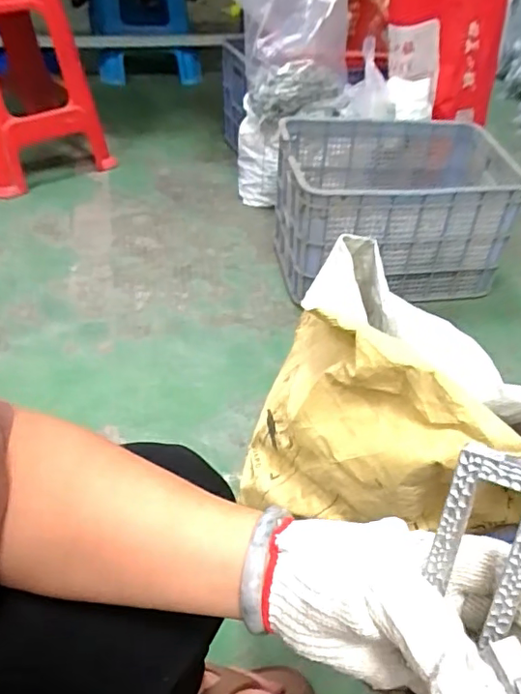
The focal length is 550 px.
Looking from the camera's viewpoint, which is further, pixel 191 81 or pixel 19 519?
pixel 191 81

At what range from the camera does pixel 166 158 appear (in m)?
2.044

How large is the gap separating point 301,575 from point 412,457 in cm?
19.1

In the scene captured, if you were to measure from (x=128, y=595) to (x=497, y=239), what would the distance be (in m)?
1.261

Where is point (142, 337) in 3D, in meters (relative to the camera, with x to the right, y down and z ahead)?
(-0.248, -0.005, 1.237)

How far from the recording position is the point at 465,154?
1.438 metres

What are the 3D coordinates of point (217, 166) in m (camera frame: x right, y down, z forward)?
(-0.126, -0.556, 1.976)

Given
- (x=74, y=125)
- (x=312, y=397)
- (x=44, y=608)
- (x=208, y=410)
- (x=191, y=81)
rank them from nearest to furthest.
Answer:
(x=44, y=608) < (x=312, y=397) < (x=208, y=410) < (x=74, y=125) < (x=191, y=81)

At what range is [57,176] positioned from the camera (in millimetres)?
1850

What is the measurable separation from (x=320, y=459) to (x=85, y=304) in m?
0.985

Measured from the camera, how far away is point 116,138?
6.944 ft

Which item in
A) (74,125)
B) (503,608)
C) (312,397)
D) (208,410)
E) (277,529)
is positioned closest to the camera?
(503,608)

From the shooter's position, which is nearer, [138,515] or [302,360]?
[138,515]

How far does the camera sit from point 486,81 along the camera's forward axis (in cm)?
167.7

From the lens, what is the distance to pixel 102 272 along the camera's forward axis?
1.451 meters

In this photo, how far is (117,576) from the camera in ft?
0.871

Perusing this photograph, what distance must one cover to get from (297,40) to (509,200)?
2.456 ft

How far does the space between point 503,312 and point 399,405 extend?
106.5 cm

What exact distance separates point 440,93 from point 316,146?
0.415 metres

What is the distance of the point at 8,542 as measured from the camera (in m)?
0.270

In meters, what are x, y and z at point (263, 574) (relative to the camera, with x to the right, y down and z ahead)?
(0.001, 0.111, 0.250)

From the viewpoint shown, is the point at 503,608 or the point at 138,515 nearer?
the point at 503,608

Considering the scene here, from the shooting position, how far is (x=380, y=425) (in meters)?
0.440
